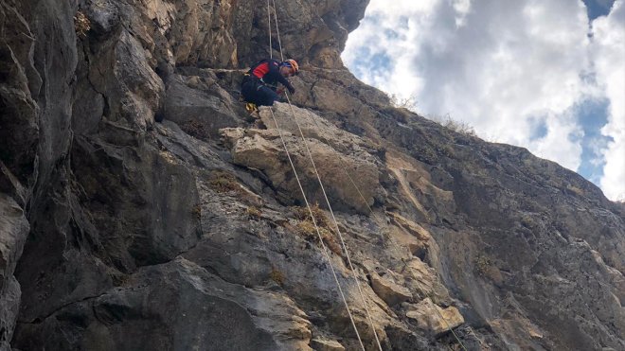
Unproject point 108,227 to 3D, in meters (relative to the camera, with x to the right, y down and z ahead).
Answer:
(-3.18, 0.81, 7.82)

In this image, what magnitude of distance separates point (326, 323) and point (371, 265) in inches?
115

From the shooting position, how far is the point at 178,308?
7.28m

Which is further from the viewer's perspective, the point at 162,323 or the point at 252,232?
the point at 252,232

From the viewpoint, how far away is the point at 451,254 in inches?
596

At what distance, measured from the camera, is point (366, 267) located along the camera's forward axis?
11.1 metres

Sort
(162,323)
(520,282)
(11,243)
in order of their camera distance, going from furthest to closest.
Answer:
1. (520,282)
2. (162,323)
3. (11,243)

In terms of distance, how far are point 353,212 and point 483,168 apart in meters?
9.17

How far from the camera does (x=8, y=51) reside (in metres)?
4.92

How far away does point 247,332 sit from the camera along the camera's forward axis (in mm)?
7402

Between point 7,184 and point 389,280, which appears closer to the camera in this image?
point 7,184

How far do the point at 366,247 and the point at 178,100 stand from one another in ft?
20.3

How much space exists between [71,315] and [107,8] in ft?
15.7

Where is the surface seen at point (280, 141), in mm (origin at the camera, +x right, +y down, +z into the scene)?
(-813, -873, 12875)

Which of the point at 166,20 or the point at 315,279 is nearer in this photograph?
the point at 315,279

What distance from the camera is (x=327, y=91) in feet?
65.8

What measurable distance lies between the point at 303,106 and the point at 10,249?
48.6 feet

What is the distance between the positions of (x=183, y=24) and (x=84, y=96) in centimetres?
726

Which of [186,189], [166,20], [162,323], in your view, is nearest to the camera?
[162,323]

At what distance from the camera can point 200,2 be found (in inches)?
610

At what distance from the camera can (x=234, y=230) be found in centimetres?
926

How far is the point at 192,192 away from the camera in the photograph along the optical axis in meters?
9.35

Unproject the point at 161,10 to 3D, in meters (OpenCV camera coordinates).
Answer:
(-3.98, -4.34, 13.23)
